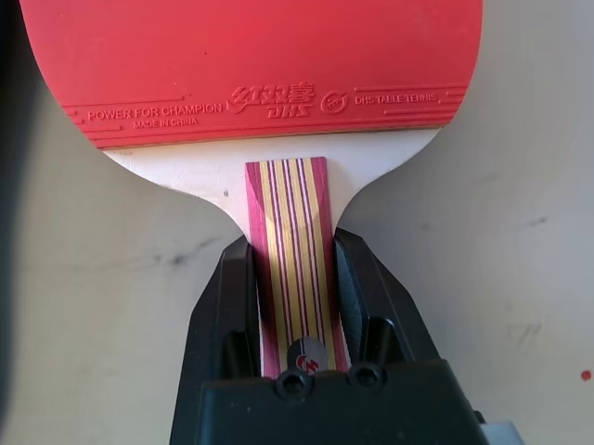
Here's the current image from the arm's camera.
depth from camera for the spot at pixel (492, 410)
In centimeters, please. 14.4
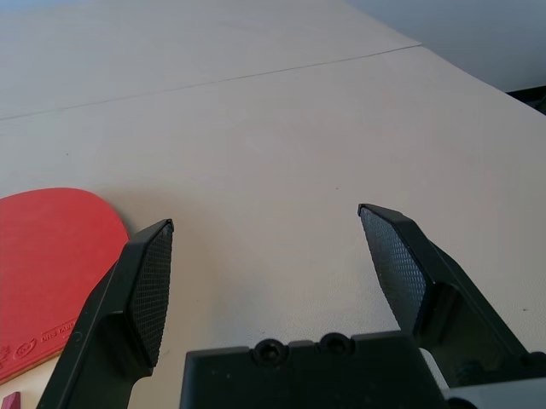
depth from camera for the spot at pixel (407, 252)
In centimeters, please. 9.5
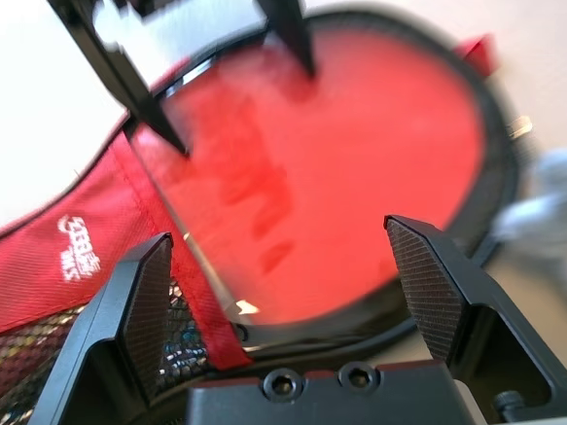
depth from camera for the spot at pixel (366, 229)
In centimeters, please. 18.7
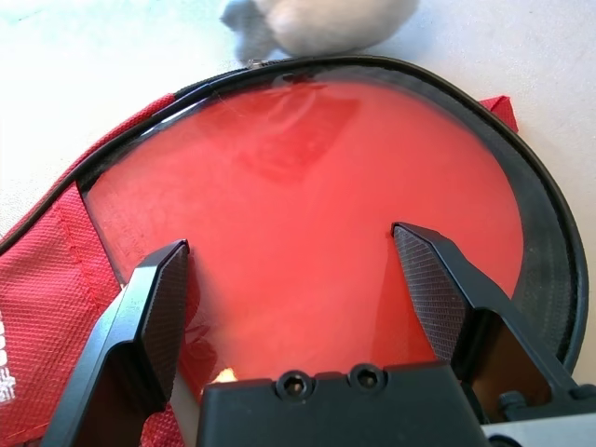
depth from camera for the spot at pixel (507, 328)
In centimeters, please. 7.5
